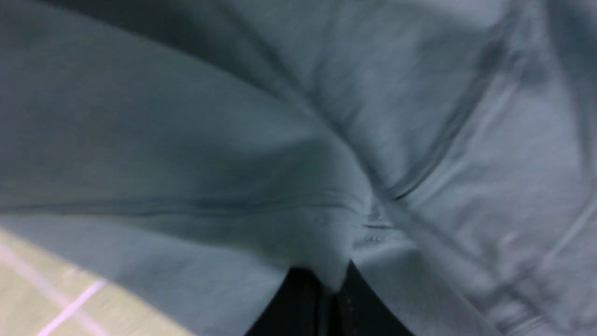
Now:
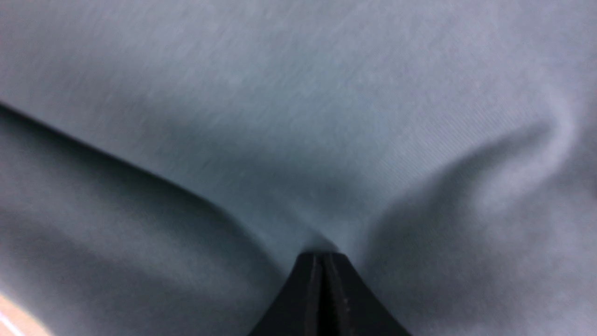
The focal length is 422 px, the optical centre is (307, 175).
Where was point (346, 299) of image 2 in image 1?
on the gripper
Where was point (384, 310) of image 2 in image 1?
on the gripper
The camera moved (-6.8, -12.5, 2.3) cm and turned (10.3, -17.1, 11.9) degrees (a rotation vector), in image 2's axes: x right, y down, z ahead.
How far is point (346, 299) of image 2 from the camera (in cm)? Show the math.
Match in image 1: it moves with the camera, so can't triangulate
Estimated depth ≈ 8.8 cm
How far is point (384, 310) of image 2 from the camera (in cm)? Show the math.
Match in image 1: it moves with the camera, so can't triangulate
Estimated depth ≈ 8.5 cm
